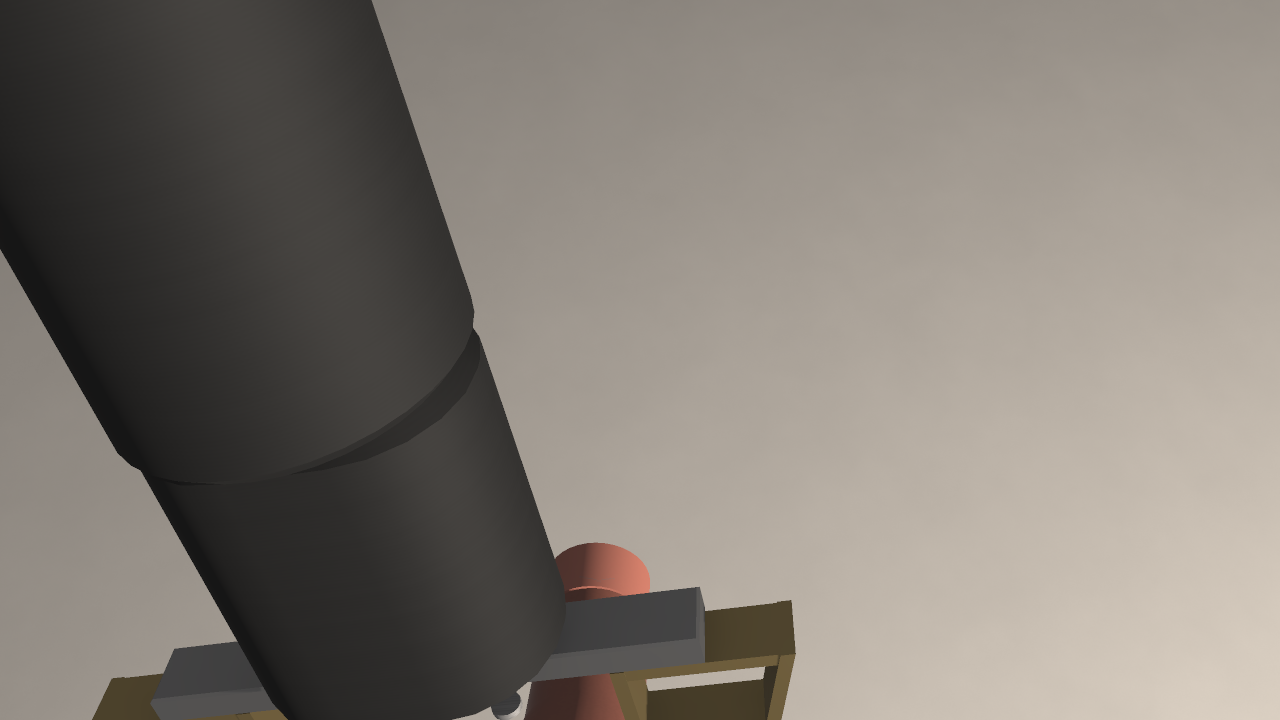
1. Depth to the surface at column 592, row 303, please. Say it as you would aloud.
eighty-two centimetres
2. The surface at column 596, row 678 or the surface at column 1011, row 376, which one's closer?
the surface at column 596, row 678
3. At what distance from the camera does the surface at column 651, row 271 appear? Say it as you would aloud.
eighty-three centimetres
